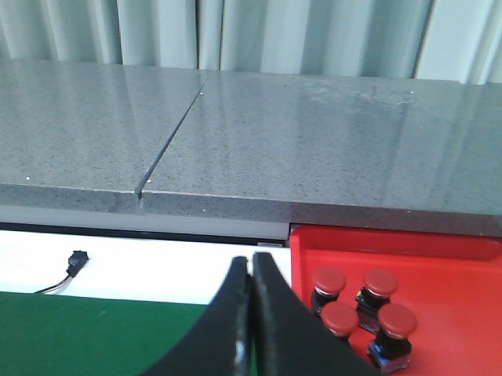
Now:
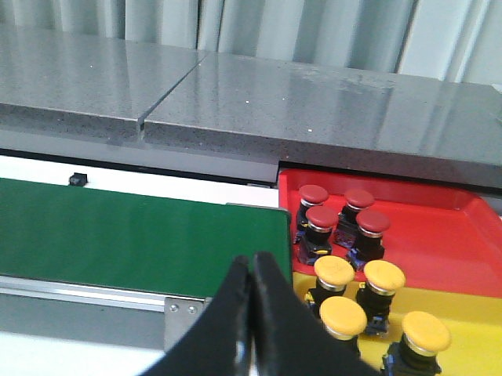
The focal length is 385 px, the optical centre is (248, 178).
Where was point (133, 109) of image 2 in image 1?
[130, 175]
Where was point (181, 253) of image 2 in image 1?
out of view
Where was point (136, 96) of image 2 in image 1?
[134, 153]
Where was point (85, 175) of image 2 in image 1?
[84, 253]
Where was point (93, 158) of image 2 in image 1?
[93, 226]
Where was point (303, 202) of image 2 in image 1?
[317, 289]
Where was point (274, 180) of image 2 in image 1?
[285, 238]
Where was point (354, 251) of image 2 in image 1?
[378, 348]
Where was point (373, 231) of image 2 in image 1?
[398, 333]
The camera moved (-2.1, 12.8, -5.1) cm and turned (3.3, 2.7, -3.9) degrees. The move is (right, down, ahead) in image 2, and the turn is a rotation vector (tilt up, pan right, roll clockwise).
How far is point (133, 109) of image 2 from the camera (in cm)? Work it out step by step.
Match in image 1: (130, 175)
Lens distortion: small
Without the rotation = (130, 175) rotated by (-3.3, -2.7, 3.9) degrees = (110, 189)
Parallax in y = 189 - 109 = 80 px
Pixels from centre = 189 - 178 = 11 px
Depth = (focal length * move down - pixels from centre * move ahead) / parallax = (385 * 12.8 - 11 * (-5.1)) / 80 = (4928 - (-56.1)) / 80 = 4984.1 / 80 = 62.3 cm
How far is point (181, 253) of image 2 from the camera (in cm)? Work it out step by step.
Match in image 1: out of view, so can't triangulate
Depth: about 37.6 cm
